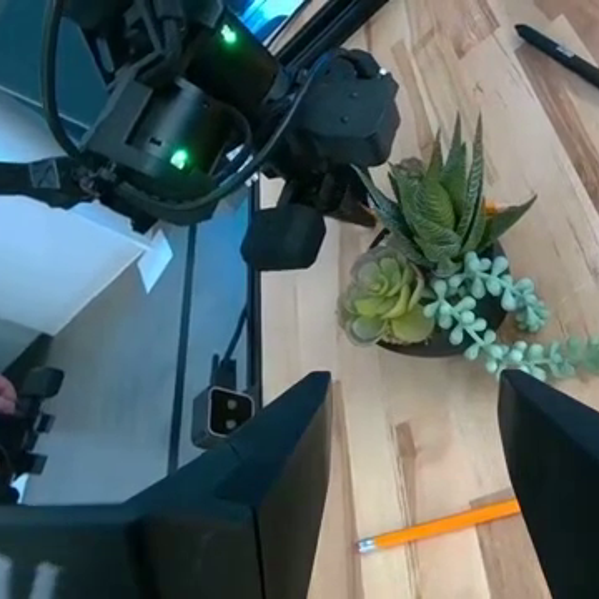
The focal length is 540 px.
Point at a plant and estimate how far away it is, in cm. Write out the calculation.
Position in the image: (381, 310)
Edge pixels: (386, 247), (386, 340)
Apparent size = 340 − 247 = 93 px
Real size ≈ 5.6 cm
Distance from the camera = focal length × real size ÷ apparent size = 540 × 5.6 ÷ 93 = 32.5 cm
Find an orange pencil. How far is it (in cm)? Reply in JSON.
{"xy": [491, 513], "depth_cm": 30.0}
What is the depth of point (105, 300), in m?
3.315
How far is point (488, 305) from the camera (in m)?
0.294
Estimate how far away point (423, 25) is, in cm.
53.6
